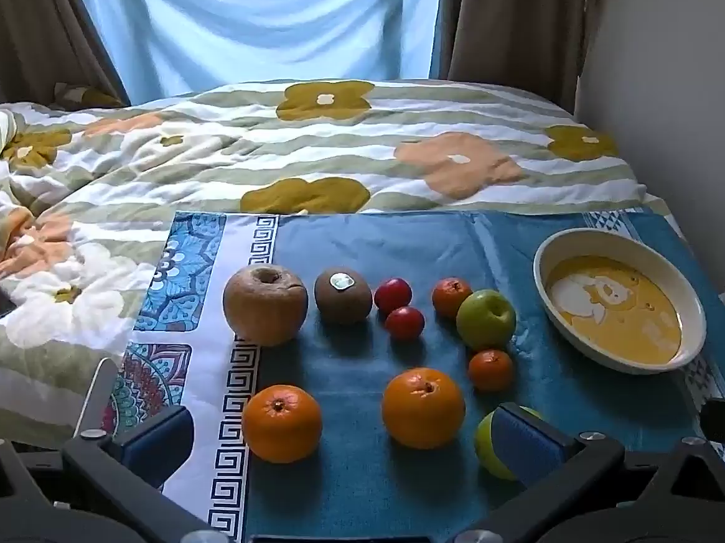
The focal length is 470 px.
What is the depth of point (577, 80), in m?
1.365
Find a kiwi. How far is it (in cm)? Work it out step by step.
Location: (342, 294)
Edges: (343, 268), (343, 326)
Span in the image = 326 - 268 = 58 px
Real span ≈ 5.2 cm
Depth = focal length * real span / span in the image = 470 * 5.2 / 58 = 42.1 cm
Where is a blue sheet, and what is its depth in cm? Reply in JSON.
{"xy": [255, 10], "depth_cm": 138.5}
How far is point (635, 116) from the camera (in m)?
1.112
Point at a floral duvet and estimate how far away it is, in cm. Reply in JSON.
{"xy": [286, 151], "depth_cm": 105.1}
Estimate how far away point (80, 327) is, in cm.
66.1
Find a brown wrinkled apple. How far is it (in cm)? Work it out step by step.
Location: (266, 305)
Edges: (223, 306), (308, 306)
Span in the image = 308 - 223 = 85 px
Real span ≈ 7.0 cm
Depth = focal length * real span / span in the image = 470 * 7.0 / 85 = 38.7 cm
